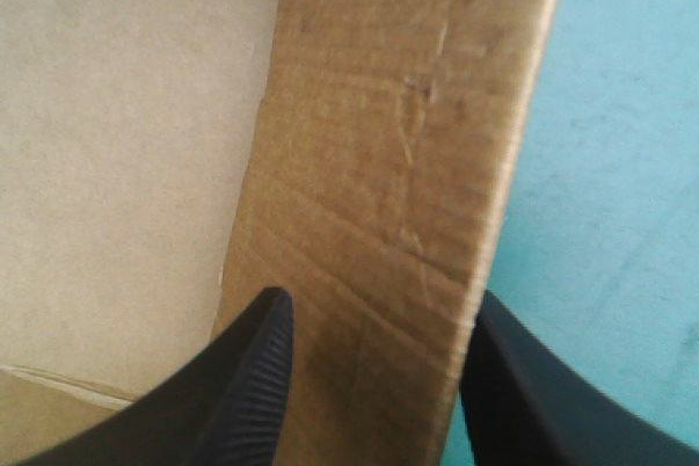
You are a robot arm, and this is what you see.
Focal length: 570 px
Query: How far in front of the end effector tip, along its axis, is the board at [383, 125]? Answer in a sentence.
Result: The forward distance from the fingertips along the tool axis to the board at [383, 125] is 11 millimeters.
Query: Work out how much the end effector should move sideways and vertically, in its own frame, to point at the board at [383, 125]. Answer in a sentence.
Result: Aligning the claw with the board at [383, 125] in the gripper's own frame takes 1 millimeter to the right and 42 millimeters up.
